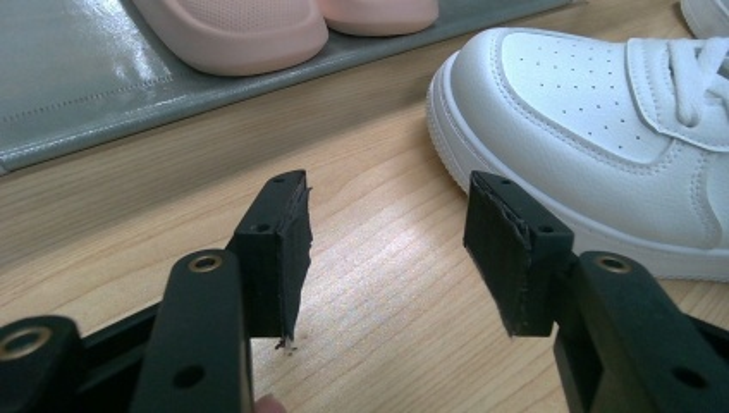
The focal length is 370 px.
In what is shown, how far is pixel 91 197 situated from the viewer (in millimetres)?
154

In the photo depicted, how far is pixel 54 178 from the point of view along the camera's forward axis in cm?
15.6

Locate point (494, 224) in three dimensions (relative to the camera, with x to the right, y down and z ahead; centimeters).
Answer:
(3.3, 0.5, 9.5)

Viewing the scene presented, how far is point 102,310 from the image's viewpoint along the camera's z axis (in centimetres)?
13.2

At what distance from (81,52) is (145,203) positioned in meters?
0.100

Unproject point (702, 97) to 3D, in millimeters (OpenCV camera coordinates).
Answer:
(139, -44, 151)

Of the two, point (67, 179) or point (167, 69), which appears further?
point (167, 69)

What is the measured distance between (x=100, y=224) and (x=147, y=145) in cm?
4.3

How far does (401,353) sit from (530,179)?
9.1 cm

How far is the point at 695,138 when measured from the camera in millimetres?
148

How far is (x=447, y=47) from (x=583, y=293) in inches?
9.24

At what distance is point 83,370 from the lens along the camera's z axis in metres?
0.061

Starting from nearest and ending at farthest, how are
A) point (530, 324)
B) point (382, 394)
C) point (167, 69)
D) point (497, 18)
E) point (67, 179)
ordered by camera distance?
1. point (530, 324)
2. point (382, 394)
3. point (67, 179)
4. point (167, 69)
5. point (497, 18)

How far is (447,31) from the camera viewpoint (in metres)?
0.264

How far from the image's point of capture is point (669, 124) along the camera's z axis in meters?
0.150

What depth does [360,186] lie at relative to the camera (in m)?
0.183

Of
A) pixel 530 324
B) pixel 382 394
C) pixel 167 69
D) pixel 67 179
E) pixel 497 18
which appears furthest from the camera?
pixel 497 18

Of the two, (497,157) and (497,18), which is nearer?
(497,157)

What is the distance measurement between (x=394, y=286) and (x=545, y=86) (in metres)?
0.107

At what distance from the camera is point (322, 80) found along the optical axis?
22.0cm

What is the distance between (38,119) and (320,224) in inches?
5.28

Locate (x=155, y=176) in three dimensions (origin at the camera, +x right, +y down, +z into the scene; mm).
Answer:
(-92, -13, 165)
